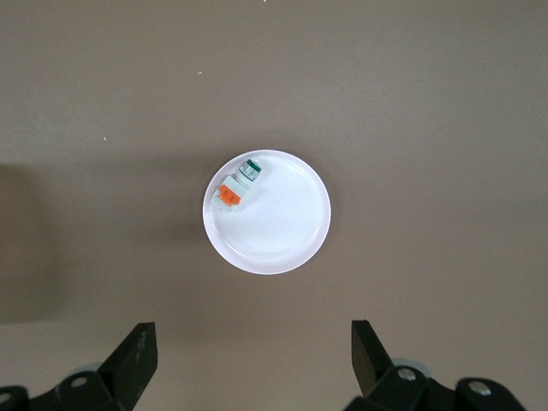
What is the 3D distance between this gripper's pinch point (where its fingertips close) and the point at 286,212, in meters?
0.334

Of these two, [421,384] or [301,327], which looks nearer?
[421,384]

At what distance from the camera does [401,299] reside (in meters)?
0.519

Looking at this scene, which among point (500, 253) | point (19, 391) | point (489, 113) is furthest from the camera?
point (500, 253)

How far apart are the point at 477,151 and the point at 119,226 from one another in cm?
53.8

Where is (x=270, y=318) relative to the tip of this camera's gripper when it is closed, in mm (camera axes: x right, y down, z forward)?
(2, 119, 365)

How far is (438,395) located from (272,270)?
0.402 meters

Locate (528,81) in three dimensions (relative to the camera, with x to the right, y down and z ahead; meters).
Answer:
(0.346, -0.171, 0.449)

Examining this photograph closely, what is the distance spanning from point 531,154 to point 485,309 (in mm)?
246

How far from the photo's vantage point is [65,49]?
0.449 metres

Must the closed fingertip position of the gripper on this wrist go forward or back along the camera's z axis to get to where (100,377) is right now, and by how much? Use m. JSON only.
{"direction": "back", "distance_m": 0.055}

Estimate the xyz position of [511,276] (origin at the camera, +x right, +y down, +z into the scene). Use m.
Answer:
(0.365, 0.109, 0.508)

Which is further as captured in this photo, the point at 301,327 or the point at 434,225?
the point at 301,327

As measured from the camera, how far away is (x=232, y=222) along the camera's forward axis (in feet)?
1.628

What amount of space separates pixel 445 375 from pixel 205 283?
42.4 centimetres

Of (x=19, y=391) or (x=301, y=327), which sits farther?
(x=301, y=327)

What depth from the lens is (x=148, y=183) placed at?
19.18 inches

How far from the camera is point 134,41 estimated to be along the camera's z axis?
44.6cm

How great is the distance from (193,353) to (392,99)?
0.498m

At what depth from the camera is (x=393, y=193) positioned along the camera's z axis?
1.591 ft

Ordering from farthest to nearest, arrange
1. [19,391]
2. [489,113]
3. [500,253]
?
[500,253], [489,113], [19,391]

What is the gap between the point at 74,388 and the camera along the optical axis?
0.100 m

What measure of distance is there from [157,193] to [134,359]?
1.288ft

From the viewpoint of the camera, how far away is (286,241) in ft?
1.644

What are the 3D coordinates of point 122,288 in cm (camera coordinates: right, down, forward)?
(-24.4, 13.0, 52.2)

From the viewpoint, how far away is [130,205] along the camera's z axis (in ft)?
1.623

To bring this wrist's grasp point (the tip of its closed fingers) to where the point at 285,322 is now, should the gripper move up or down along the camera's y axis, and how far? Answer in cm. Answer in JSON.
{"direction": "down", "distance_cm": 12.5}
